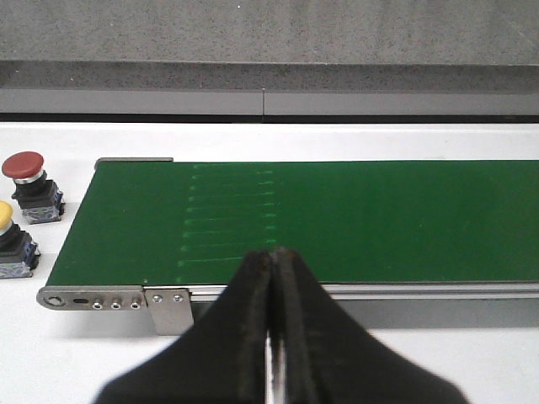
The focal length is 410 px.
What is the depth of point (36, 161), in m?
0.41
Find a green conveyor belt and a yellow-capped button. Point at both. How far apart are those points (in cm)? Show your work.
Green conveyor belt: pixel (165, 222), depth ≈ 35.4 cm
Yellow-capped button: pixel (6, 210), depth ≈ 36.2 cm
Gap across the image ≈ 14.0 cm
Depth gap = 36.2 − 35.4 = 0.8 cm
Straight-line distance = √(gap across the image² + depth gap²) = √(14.0² + 0.8²) = 14.0 cm
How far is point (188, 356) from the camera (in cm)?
6.8
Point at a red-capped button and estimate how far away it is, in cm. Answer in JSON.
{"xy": [23, 164], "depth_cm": 40.8}
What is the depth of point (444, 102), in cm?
60.2
